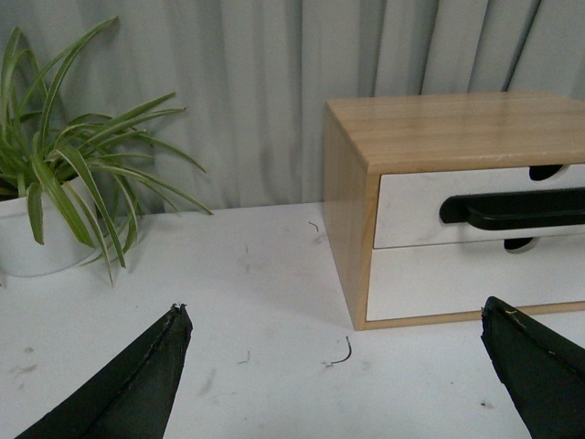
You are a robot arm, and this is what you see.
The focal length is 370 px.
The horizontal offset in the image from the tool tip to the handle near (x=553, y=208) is twenty-three centimetres right.
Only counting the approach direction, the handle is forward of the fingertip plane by twenty-one centimetres.
